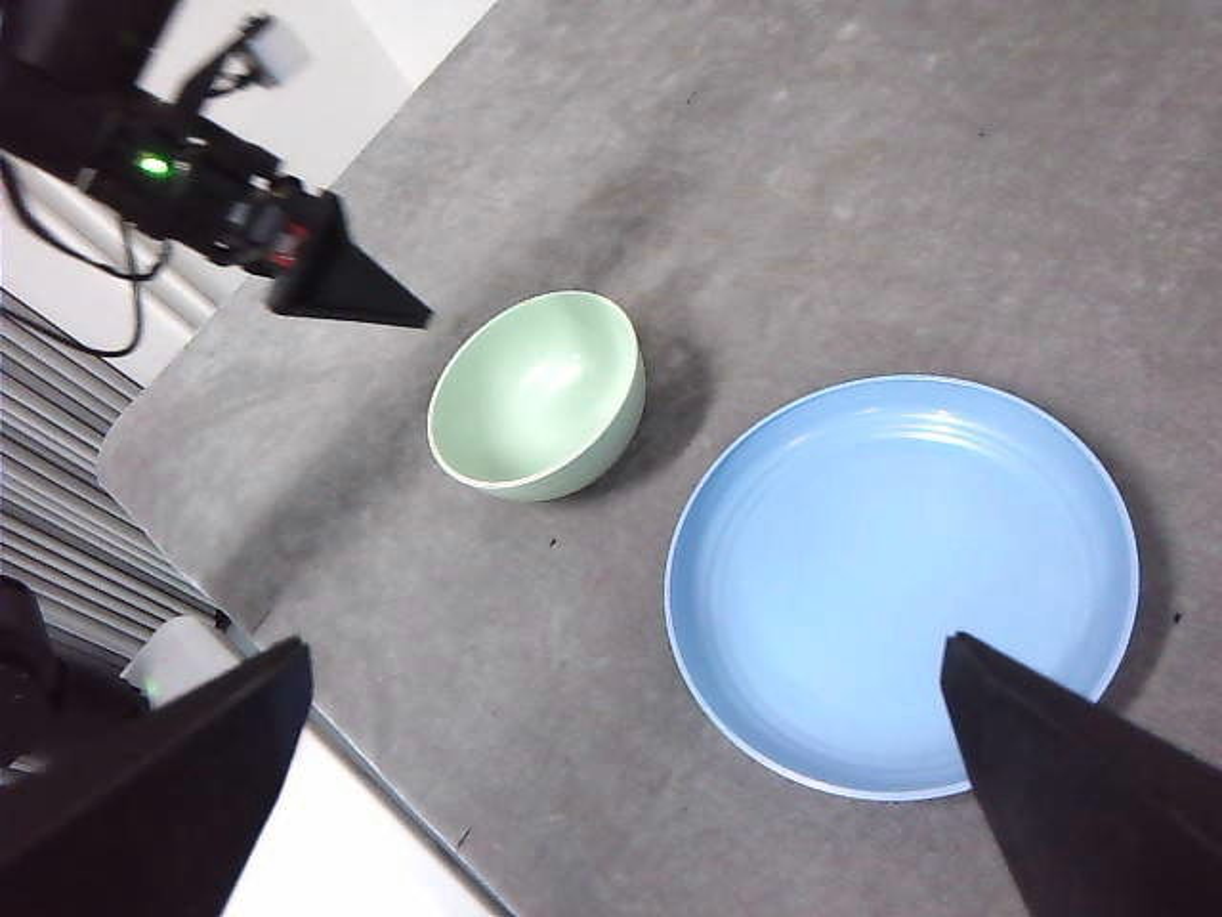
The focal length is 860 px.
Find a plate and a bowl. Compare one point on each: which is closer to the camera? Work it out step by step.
Plate: pixel (902, 575), depth ≈ 39.0 cm
Bowl: pixel (537, 392), depth ≈ 55.1 cm
Comparison: 39.0 < 55.1
Closer: plate
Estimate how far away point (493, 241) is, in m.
0.661
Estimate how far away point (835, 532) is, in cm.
41.1
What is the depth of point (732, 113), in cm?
62.0
